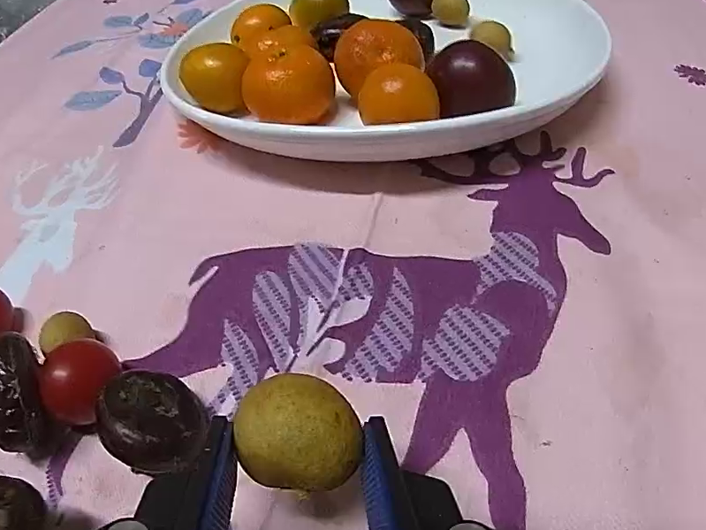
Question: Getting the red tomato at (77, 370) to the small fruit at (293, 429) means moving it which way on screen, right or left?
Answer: right

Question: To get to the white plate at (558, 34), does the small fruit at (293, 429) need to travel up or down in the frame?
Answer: up

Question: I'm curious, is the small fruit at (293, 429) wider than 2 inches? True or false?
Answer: false

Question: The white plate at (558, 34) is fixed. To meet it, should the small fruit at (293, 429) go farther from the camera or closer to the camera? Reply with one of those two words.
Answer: farther

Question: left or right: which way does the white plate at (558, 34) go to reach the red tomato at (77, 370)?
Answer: left

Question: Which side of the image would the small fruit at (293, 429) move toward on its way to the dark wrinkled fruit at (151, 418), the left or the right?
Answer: left

